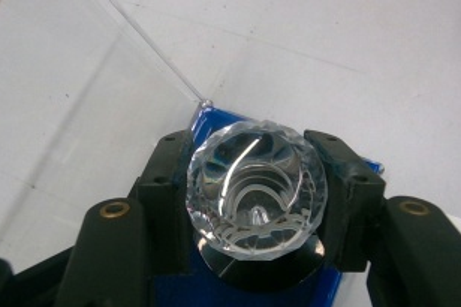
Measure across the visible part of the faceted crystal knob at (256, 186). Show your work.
Actual span ≈ 4.2 cm
Edges: (256, 122), (256, 259)
Apparent span = 259 - 122 = 137 px
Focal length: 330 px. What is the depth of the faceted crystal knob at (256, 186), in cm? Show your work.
Depth = focal length × actual span / apparent span = 330 × 4.2 / 137 = 10.1 cm
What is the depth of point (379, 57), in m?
0.165
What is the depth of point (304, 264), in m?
0.111
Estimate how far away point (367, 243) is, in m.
0.086
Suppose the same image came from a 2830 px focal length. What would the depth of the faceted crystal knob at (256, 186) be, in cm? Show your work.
Depth = focal length × actual span / apparent span = 2830 × 4.2 / 137 = 86.8 cm
